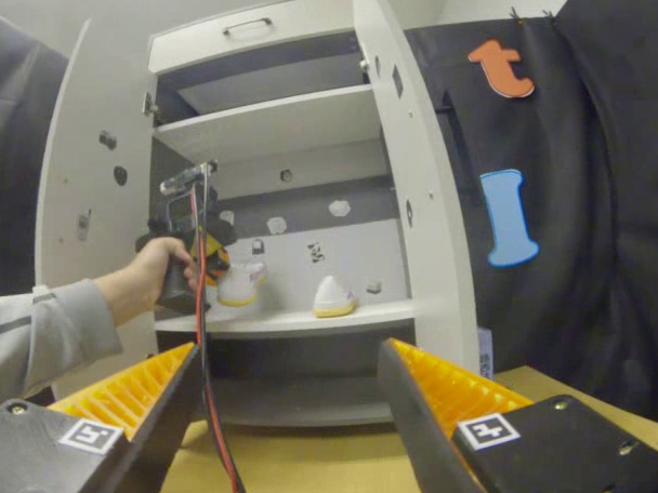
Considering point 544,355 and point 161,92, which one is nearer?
point 161,92

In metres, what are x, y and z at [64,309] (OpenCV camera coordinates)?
(-0.238, 0.076, 0.246)

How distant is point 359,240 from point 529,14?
140.5cm

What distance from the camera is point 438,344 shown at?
37.1 cm

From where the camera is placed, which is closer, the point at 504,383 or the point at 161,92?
the point at 161,92

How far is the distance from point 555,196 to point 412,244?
2.446 ft

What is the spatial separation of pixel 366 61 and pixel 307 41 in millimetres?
167

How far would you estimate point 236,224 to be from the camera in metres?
0.869

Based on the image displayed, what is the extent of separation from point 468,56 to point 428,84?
8.45 inches

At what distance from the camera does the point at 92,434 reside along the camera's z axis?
0.063 metres

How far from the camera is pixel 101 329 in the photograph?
27.0 cm

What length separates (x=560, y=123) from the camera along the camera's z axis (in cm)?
89.4

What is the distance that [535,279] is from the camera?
92.1 centimetres

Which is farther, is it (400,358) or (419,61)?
(419,61)

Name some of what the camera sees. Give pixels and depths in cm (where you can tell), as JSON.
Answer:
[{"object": "shoe cabinet", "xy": [288, 130], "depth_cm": 75.3}, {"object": "wooden table", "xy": [331, 477]}]

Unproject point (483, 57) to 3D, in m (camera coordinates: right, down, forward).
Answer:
(0.569, -0.715, 0.954)

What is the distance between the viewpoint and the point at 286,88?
0.807 metres

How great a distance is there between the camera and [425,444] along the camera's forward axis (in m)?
0.089
